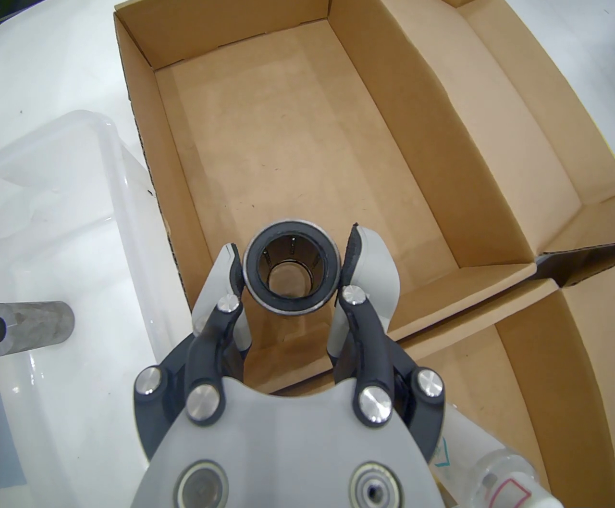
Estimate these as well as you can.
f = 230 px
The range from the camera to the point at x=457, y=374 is 18 cm.
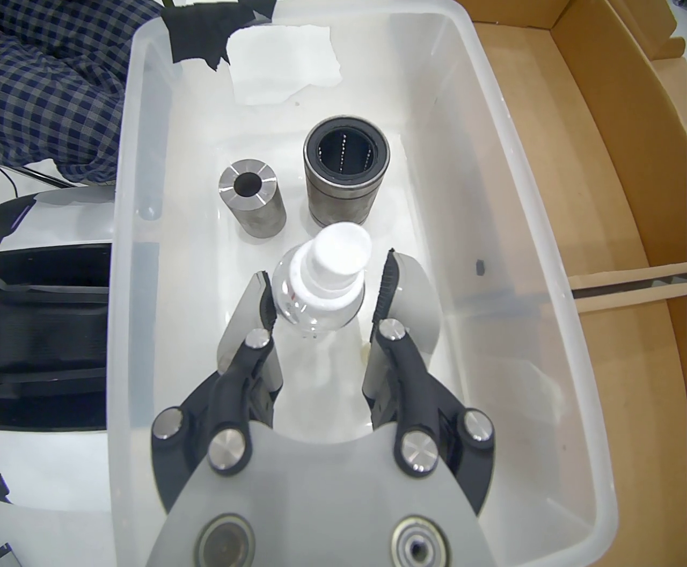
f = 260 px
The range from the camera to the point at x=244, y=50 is 15 cm.
